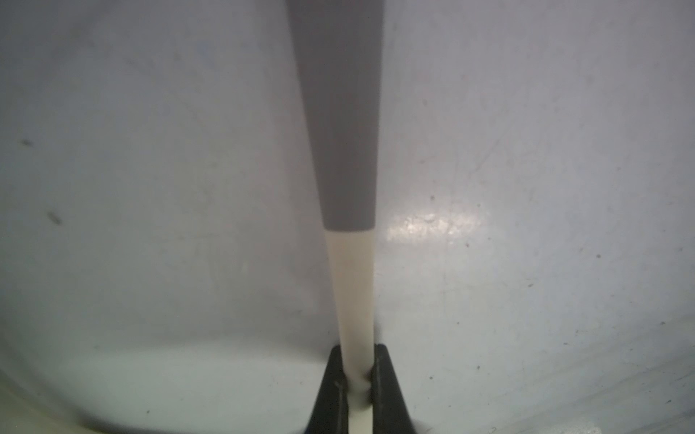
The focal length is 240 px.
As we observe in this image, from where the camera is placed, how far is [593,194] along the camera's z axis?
0.247 ft

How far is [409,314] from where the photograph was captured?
0.303 ft

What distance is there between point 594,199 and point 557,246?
0.058ft

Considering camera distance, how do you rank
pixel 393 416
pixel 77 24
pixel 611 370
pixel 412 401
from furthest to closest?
pixel 611 370 → pixel 412 401 → pixel 393 416 → pixel 77 24

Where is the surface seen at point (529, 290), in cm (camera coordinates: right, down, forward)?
(6.6, 2.7, 9.6)

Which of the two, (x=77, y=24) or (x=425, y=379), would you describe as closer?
(x=77, y=24)

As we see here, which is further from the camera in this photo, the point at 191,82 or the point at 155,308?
the point at 155,308

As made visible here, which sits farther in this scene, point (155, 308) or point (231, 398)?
point (231, 398)

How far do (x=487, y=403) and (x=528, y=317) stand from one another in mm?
74

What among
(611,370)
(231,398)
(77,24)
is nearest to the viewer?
(77,24)

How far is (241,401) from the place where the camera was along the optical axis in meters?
0.102

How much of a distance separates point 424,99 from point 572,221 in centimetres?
6.6

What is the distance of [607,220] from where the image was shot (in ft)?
0.269

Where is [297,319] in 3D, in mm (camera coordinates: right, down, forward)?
(-21, 33, 84)

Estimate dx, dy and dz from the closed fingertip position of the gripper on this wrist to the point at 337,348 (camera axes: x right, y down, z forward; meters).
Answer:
(-0.008, -0.005, -0.004)

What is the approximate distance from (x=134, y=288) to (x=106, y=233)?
18 mm

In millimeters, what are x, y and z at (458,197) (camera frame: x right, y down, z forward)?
(28, -5, 68)

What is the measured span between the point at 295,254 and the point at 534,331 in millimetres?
114

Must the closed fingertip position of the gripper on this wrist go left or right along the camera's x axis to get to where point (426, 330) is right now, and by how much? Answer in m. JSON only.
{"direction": "right", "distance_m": 0.027}

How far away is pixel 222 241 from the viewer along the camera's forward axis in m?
0.064

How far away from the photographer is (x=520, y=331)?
0.110m

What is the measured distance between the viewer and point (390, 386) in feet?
0.237

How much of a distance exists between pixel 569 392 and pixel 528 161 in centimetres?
17.5

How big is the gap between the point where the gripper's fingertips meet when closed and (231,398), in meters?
0.057

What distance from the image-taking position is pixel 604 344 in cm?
13.0

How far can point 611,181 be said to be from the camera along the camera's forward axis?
0.242 ft

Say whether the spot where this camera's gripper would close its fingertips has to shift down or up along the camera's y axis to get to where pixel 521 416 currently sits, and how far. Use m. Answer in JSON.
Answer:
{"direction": "down", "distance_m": 0.074}
